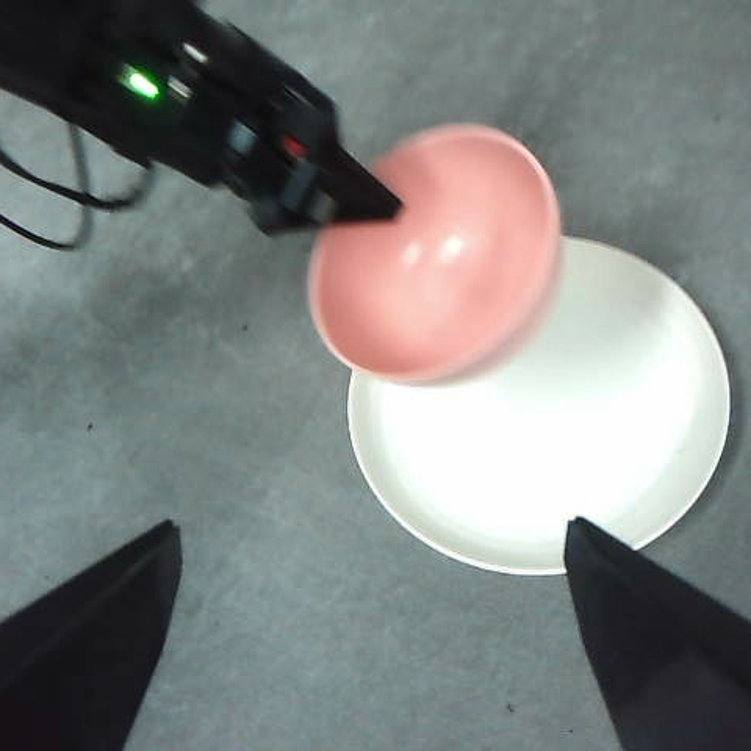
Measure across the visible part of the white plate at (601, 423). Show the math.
Physical size ~ 19.7 cm
Edge pixels: (400, 521), (709, 325)
Size in pixels = sqrt((709 - 400)**2 + (521 - 325)**2) = 366 px
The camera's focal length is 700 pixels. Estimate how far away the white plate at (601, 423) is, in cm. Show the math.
Depth = focal length * physical size / size in pixels = 700 * 19.7 / 366 = 37.7 cm
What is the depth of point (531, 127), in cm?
50.9
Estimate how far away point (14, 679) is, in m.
0.076
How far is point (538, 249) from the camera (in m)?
0.309
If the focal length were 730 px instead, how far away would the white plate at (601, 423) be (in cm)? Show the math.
Depth = focal length * physical size / size in pixels = 730 * 19.7 / 366 = 39.3 cm
